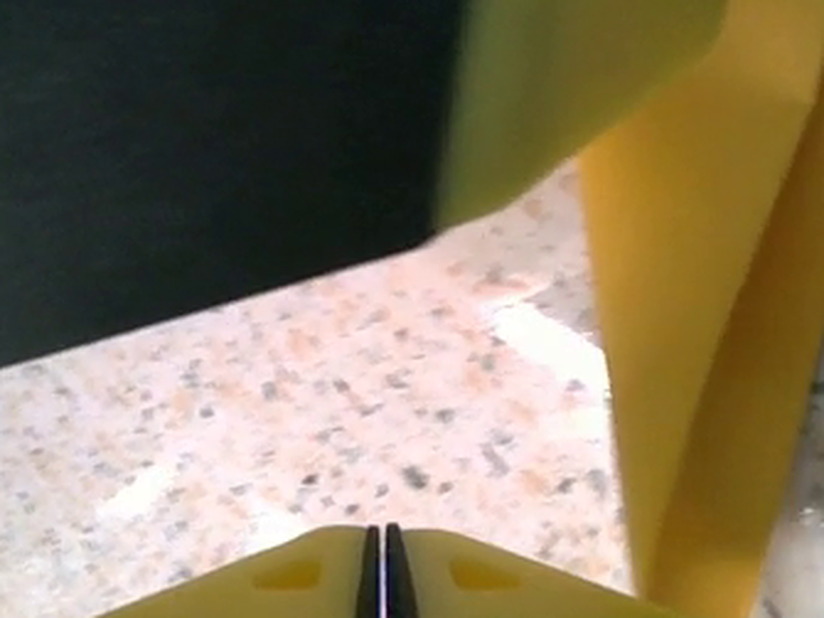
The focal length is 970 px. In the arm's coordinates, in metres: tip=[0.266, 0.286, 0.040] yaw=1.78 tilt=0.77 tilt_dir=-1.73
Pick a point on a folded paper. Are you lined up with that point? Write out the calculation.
Folded paper: pixel (761, 232)
Going straight down, the gripper lands at: (570, 455)
Error right in the image ~ 0.022 m
Error up in the image ~ 0.031 m
Image right, in the arm's axes = (cos(yaw), sin(yaw)) = (cos(1.78), sin(1.78)) = (-0.208, 0.978)
Image up, in the arm's axes = (-sin(yaw), cos(yaw)) = (-0.978, -0.208)
Move = error right * image right + error up * image up = 0.022 * (-0.208, 0.978) + 0.031 * (-0.978, -0.208) = (-0.035, 0.015) m
Target = tip + move = (0.266, 0.286) + (-0.035, 0.015) = (0.231, 0.301) m
Distance to move = sqrt((-0.035)**2 + 0.015**2) = 0.038 m
Lined up (within 0.02 m)? 0.038 >= 0.02, so no
